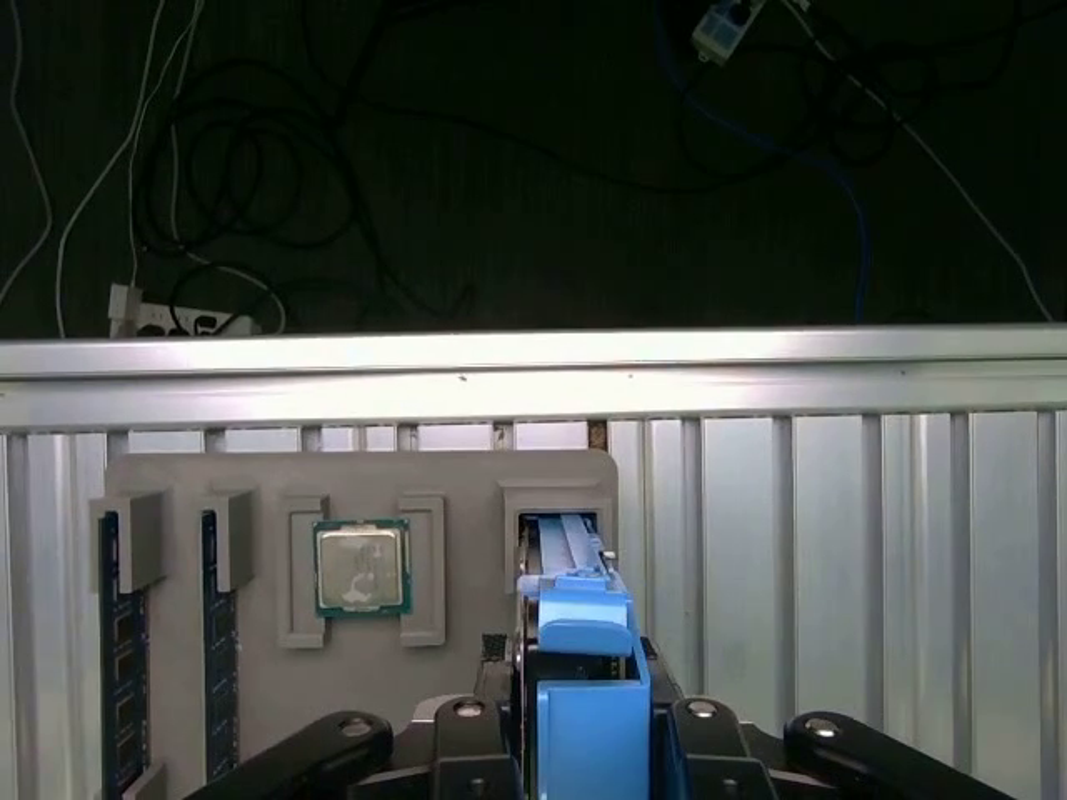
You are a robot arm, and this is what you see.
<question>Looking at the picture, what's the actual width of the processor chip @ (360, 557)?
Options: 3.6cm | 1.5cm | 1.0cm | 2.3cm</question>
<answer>3.6cm</answer>
